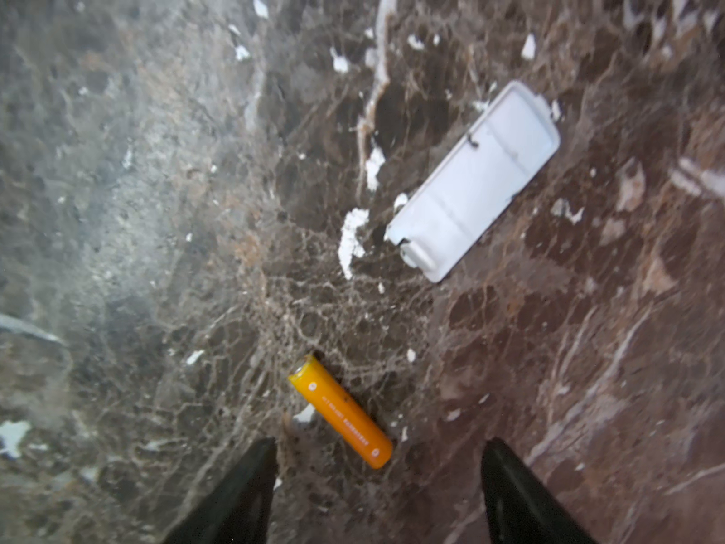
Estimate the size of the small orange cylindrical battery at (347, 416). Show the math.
Actual span ≈ 4.2 cm
Opposite edges: (300, 367), (388, 460)
Span in pixels = √((388 - 300)² + (460 - 367)²) = 128 px
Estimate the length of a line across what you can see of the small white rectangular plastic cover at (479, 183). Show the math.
Actual span ≈ 2.6 cm
Opposite edges: (446, 155), (506, 207)
Span in pixels = √((506 - 446)² + (207 - 155)²) = 79 px
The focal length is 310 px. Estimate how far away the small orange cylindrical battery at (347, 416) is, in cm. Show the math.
Depth = focal length × actual span / span in pixels = 310 × 4.2 / 128 = 10.2 cm
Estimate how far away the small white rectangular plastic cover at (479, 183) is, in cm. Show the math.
Depth = focal length × actual span / span in pixels = 310 × 2.6 / 79 = 10.2 cm
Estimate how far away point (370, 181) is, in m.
0.096
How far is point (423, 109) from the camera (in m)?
0.095
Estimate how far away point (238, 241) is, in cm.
9.3
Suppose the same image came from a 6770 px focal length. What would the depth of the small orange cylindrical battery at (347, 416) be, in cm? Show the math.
Depth = focal length × actual span / span in pixels = 6770 × 4.2 / 128 = 222.1 cm
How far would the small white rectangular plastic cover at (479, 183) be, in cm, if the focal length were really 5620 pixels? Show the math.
Depth = focal length × actual span / span in pixels = 5620 × 2.6 / 79 = 185.0 cm
